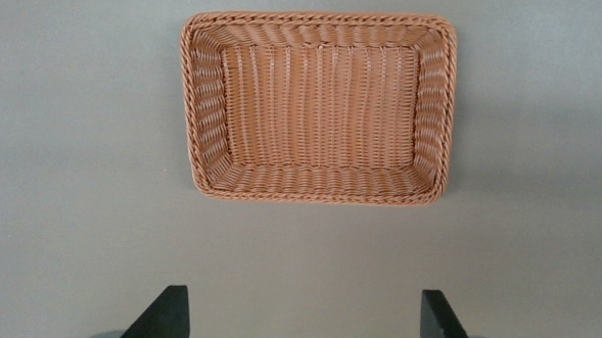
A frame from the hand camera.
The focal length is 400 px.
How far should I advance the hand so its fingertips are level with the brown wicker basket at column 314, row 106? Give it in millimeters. ~415 mm
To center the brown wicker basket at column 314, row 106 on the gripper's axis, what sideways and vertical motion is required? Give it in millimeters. 13 mm left, then 105 mm up
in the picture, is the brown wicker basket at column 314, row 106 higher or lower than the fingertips higher
